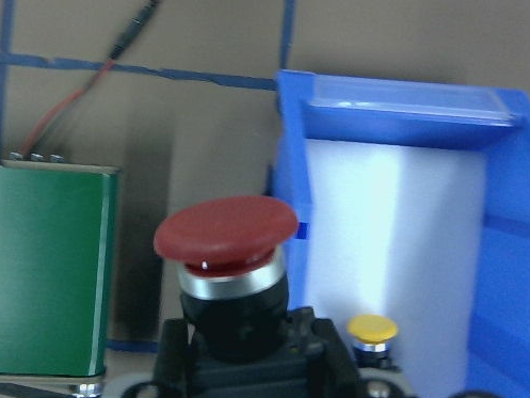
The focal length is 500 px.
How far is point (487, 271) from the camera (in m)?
0.403
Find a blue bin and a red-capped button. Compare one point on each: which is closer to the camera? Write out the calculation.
Blue bin: at (497, 123), depth ≈ 37.4 cm
Red-capped button: at (228, 235), depth ≈ 13.7 cm
Depths: 13.7 < 37.4
Answer: red-capped button
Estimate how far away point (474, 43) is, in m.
0.439
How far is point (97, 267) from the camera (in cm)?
36.2
